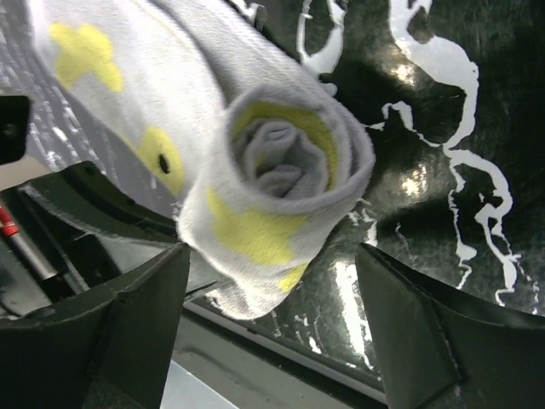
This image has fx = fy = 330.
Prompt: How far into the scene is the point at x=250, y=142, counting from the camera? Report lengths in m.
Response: 0.130 m

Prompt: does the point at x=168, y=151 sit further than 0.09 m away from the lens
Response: Yes

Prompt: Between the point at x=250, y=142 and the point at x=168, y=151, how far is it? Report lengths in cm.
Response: 10.2 cm

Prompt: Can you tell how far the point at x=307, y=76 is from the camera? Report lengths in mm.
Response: 134 mm

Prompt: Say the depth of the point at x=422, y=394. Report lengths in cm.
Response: 8.3 cm

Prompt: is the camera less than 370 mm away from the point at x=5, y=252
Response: Yes

